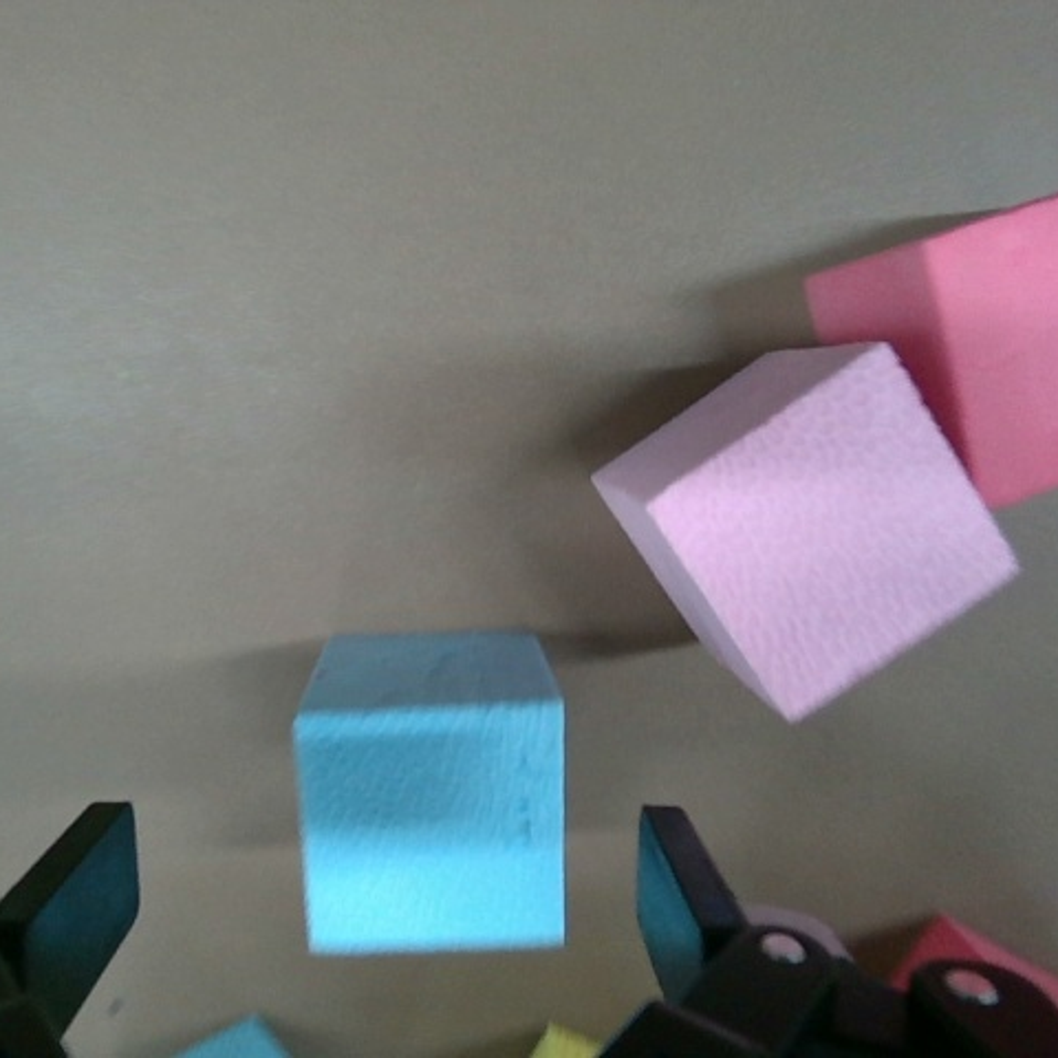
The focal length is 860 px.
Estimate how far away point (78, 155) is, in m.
0.221
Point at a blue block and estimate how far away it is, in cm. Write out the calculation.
Position in the image: (426, 737)
Opposite edges: (299, 795), (562, 790)
Apparent size = √((562 − 299)² + (795 − 790)²) = 263 px
Actual size ≈ 5.6 cm
Distance from the camera = focal length × actual size ÷ apparent size = 860 × 5.6 ÷ 263 = 18.3 cm
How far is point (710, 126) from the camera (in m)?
0.224
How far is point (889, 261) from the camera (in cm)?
18.8
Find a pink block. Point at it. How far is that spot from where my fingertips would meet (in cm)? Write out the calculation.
Where the fingertips would meet: pixel (387, 861), depth ≈ 16.4 cm
Pink block: pixel (1010, 314), depth ≈ 17.6 cm
Forward = object depth − fingertip depth = 17.6 − 16.4 = 1.2 cm
Right of the fingertips ≈ 12.9 cm
Down from the fingertips ≈ -10.9 cm
Straight-line distance = √(forward² + right² + down²) = √(1.2² + 12.9² + (-10.9)²) = 16.9 cm
